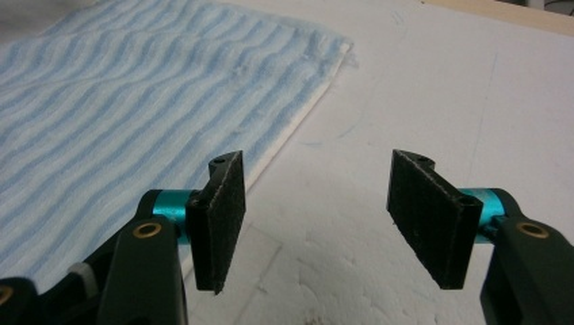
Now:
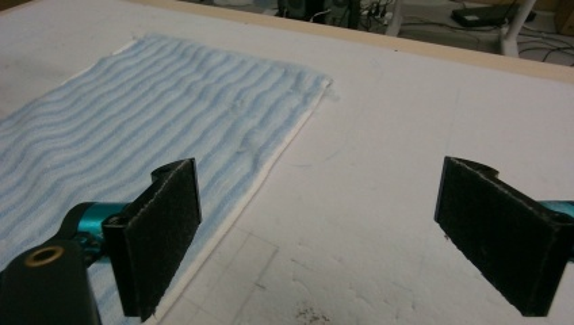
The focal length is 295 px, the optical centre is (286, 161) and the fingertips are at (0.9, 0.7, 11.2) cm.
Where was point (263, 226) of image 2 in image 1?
[265, 218]
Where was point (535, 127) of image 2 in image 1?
out of view
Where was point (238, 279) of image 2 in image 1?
[236, 281]
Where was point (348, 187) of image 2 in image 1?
[365, 173]
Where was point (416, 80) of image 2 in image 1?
[446, 41]
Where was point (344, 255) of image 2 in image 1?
[358, 254]
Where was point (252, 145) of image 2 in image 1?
[254, 125]
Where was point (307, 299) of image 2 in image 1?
[315, 307]
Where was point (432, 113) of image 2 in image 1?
[463, 82]
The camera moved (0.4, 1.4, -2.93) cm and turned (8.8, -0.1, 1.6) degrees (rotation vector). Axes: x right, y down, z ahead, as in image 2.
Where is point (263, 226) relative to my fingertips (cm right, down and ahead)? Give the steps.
Same point in image 1: (265, 218)
Lens distortion: small
Without the rotation = (265, 218) rotated by (-8.8, 0.1, -1.6) degrees = (267, 267)
Disparity in y = 267 − 226 = 41 px
Pixels from centre = 267 − 161 = 106 px
Depth = (focal length × move down − pixels from centre × move ahead) ÷ disparity = (295 × 1.4 − 106 × (-2.93)) ÷ 41 = (413 − (-310.58)) ÷ 41 = 723.58 ÷ 41 = 17.6 cm
Right of the camera = (x − centre x) × depth ÷ focal length = (263 − 286) × 17.6 ÷ 295 = -1.4 cm
Down from the camera = (y − centre y) × depth ÷ focal length = (226 − 161) × 17.6 ÷ 295 = 3.9 cm
Offset = (right, down, depth) − fingertips = (-1.4, 3.9, 17.6) − (0.9, 0.7, 11.2) = (-2.3, 3.2, 6.4) cm
Between the fingers? no
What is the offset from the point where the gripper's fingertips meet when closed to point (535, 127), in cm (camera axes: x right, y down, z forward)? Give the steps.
Same point in image 1: out of view, so can't triangulate
Depth by eye ≈ 23.0 cm
Right of the camera ≈ 19.6 cm
Down from the camera ≈ -2.7 cm
Offset = (right, down, depth) − fingertips = (19.6, -2.7, 23.0) − (0.9, 0.7, 11.2) = (18.7, -3.4, 11.8) cm
Between the fingers? no
